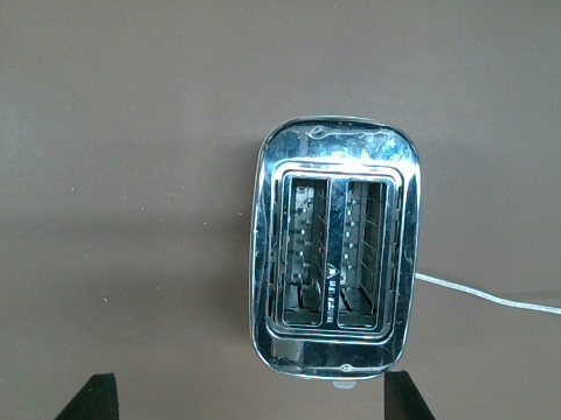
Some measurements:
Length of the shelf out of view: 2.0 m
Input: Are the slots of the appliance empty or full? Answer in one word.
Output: Empty
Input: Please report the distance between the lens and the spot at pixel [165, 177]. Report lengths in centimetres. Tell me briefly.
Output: Maybe 59.9 cm.
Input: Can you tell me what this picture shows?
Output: A shiny two-slot toaster with a pale cord sits on a plain surface, seen from above, with two dark gripper tips at the bottom edge.
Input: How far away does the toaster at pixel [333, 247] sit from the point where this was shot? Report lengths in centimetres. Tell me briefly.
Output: Approximately 42.1 cm.
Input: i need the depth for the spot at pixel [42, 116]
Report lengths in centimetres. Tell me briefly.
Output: 59.5 cm or so.
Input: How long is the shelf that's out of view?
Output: The shelf that's out of view is 2.0 m long.
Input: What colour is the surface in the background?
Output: Greyish brown
